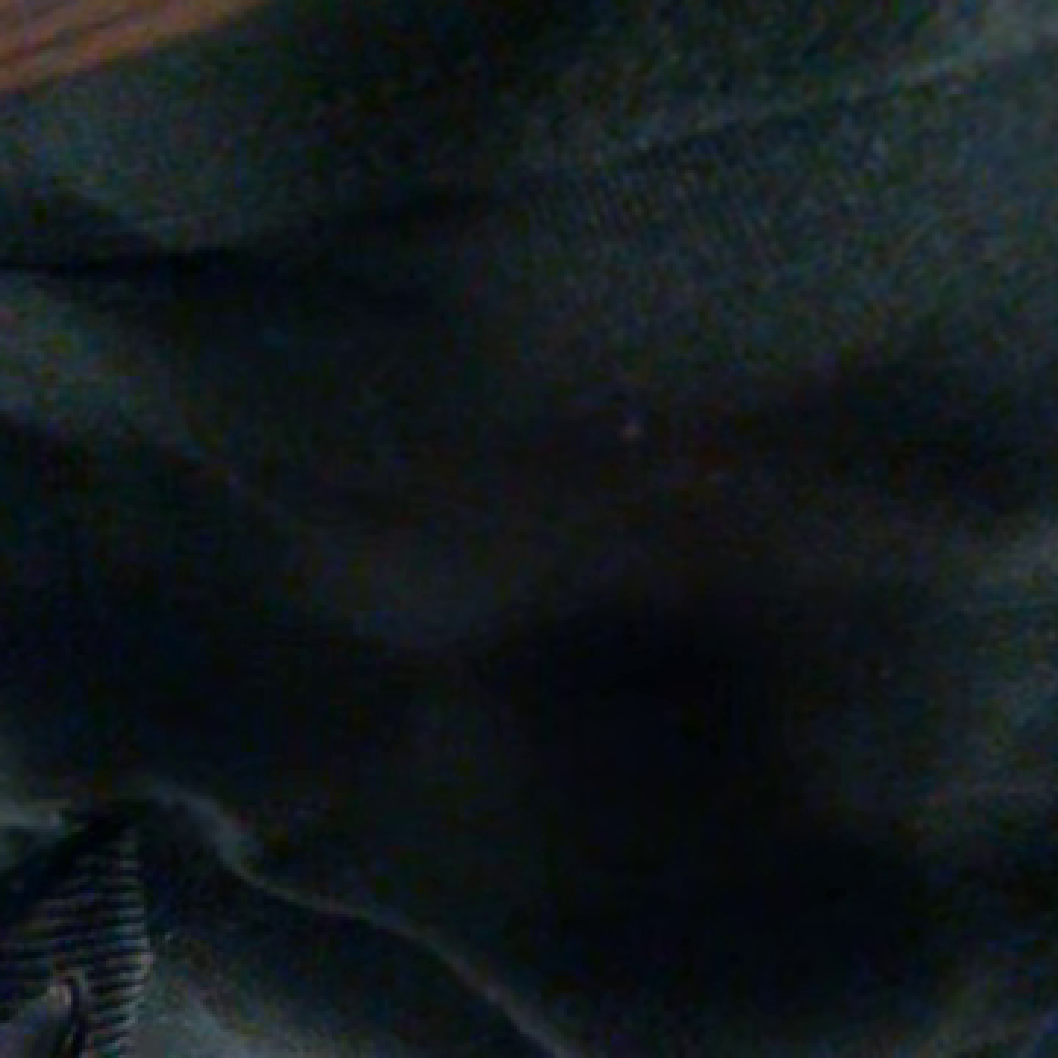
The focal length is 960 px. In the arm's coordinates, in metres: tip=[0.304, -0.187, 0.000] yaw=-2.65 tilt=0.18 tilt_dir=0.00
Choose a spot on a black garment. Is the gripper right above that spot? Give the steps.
Black garment: at (551, 504)
Where the gripper would land: (606, 852)
Gap right in the picture ≈ -0.007 m
Gap up in the picture ≈ 0.036 m
Picture right, in the arm's axes = (cos(yaw), sin(yaw)) = (cos(-2.65), sin(-2.65)) = (-0.882, -0.472)
Picture up, in the arm's axes = (-sin(yaw), cos(yaw)) = (0.472, -0.882)
Move = gap right × picture right + gap up × picture up = -0.007 × (-0.882, -0.472) + 0.036 × (0.472, -0.882) = (0.023, -0.028) m
New position = tip + move = (0.304, -0.187) + (0.023, -0.028) = (0.327, -0.215) m
Length of the move = √(0.023² + (-0.028)²) = 0.036 m
Lined up (within 0.02 m)? 0.036 ≥ 0.02, so no
